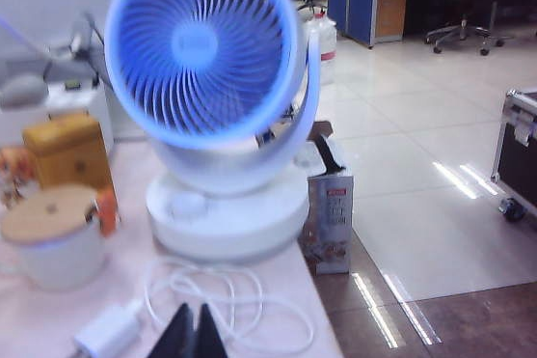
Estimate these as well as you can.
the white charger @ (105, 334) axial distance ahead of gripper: 177 mm.
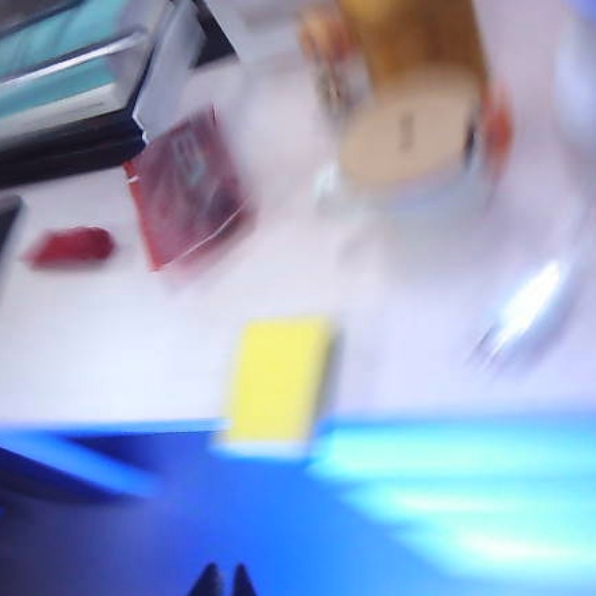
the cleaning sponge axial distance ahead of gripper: 290 mm.
